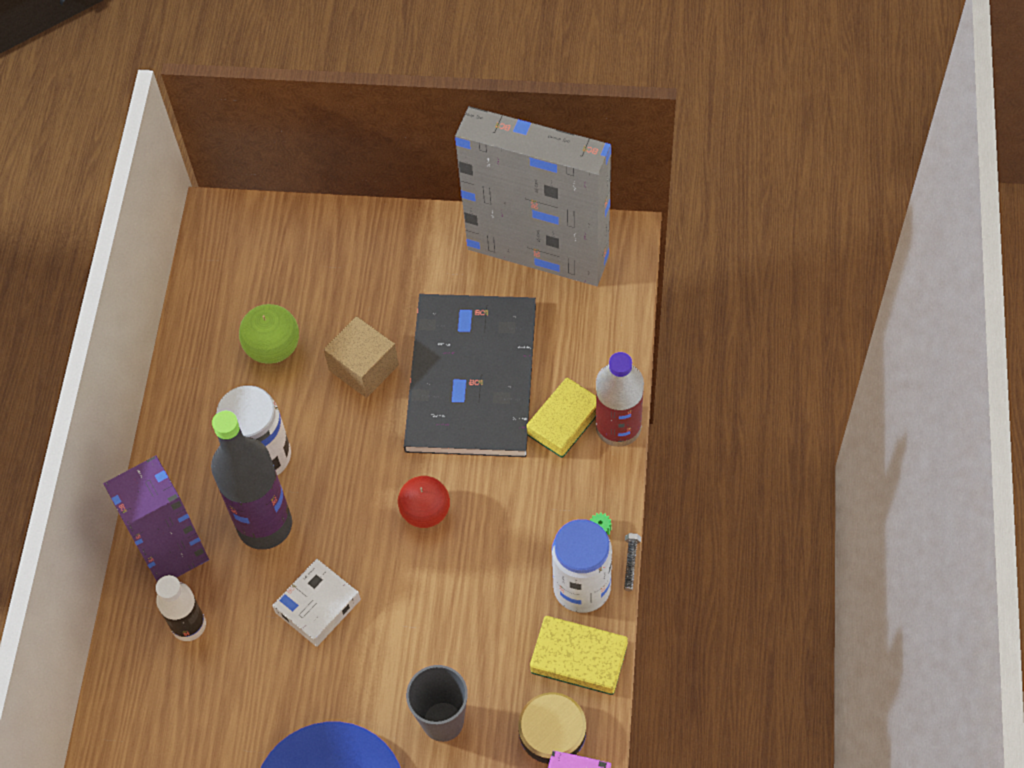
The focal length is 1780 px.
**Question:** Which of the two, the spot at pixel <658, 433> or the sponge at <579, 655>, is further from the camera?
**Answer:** the spot at pixel <658, 433>

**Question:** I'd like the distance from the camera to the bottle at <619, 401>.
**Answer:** 7.6 ft

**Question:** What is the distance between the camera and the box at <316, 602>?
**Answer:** 7.6 ft

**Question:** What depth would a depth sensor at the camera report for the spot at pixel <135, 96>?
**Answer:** 8.0 ft

